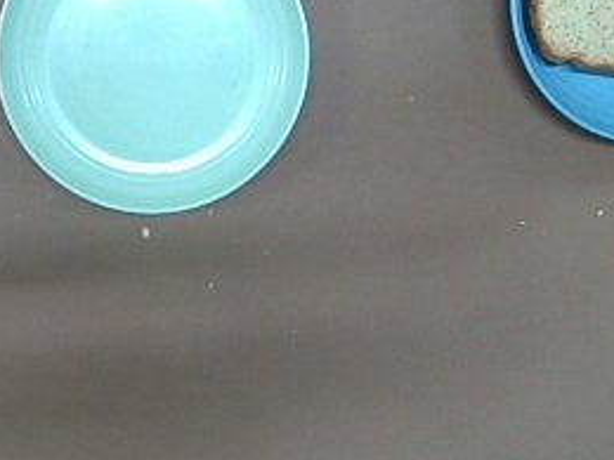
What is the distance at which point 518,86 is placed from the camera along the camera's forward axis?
0.638 meters

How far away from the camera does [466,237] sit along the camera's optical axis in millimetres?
655

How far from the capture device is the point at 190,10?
0.575 meters

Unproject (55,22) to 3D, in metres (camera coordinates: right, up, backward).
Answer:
(-0.159, 0.132, -0.558)

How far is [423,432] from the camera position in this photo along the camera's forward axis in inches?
26.85

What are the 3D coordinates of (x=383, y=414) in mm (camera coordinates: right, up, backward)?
(51, -129, -673)

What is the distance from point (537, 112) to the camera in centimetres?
64.5

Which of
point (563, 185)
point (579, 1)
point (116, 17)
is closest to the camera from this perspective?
point (116, 17)

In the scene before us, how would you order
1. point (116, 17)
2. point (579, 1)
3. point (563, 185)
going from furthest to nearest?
point (563, 185) > point (579, 1) > point (116, 17)

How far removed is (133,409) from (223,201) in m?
0.160

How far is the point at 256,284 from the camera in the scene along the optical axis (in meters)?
0.634

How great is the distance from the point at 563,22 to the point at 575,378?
254mm

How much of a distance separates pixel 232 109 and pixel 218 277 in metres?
0.116

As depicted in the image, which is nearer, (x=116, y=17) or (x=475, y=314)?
(x=116, y=17)

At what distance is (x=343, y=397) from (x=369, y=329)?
53 mm

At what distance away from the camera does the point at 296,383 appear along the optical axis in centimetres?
65.5

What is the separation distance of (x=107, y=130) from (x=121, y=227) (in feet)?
0.223

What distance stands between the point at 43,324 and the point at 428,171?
28.2 centimetres

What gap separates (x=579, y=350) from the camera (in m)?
0.690

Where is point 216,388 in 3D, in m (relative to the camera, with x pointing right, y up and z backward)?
(-0.065, -0.110, -0.645)

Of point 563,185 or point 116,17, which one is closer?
point 116,17

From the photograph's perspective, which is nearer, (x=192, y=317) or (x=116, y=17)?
(x=116, y=17)

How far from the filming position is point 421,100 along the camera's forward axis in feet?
2.057
